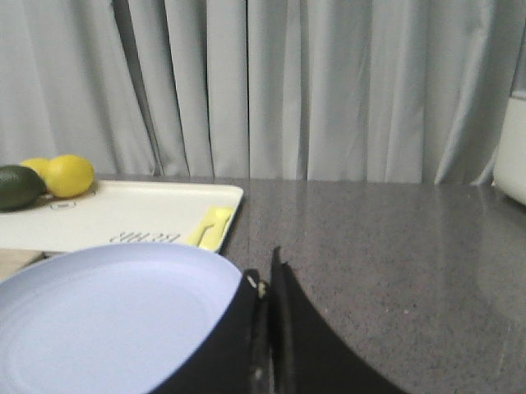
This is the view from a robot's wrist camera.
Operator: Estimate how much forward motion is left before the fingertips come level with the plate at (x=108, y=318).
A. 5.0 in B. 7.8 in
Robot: B
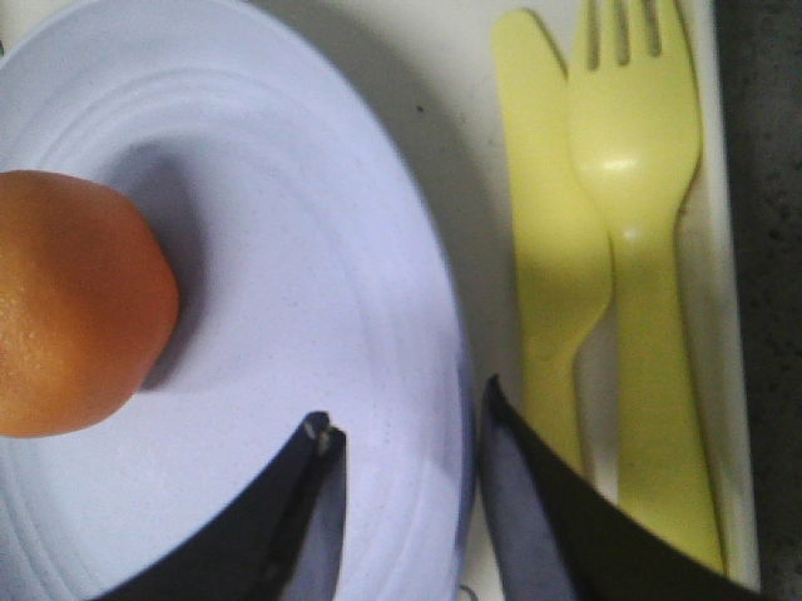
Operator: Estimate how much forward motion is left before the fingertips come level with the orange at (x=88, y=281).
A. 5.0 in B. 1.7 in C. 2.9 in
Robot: B
